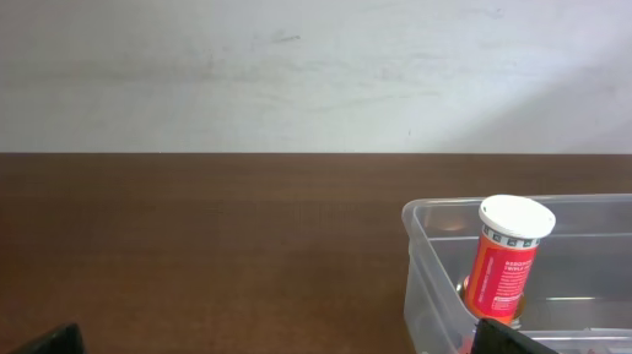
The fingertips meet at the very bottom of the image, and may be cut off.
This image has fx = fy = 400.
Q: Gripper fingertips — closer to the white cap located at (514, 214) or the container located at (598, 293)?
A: the white cap
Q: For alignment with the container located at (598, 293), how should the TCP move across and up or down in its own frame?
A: right by 26.7 cm, down by 14.4 cm
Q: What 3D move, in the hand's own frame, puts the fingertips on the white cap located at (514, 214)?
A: right by 11.9 cm, down by 2.3 cm, forward by 10.9 cm
